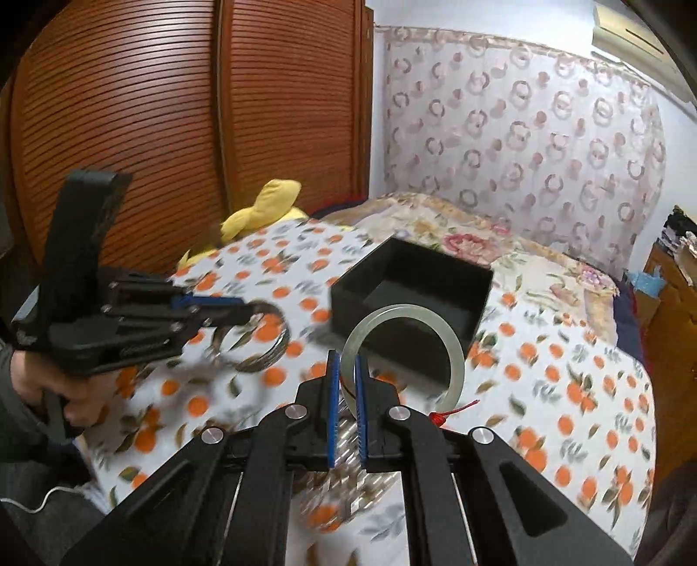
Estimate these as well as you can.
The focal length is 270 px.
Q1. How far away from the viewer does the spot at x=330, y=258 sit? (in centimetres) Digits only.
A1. 37.9

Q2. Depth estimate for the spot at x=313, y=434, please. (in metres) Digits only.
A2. 0.073

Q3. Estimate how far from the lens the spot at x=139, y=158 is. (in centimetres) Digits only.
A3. 52.2

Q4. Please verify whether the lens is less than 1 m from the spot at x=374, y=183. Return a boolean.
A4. false

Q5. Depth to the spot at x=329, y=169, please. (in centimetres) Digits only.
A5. 114.3

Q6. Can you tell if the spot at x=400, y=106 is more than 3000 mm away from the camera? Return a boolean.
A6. false

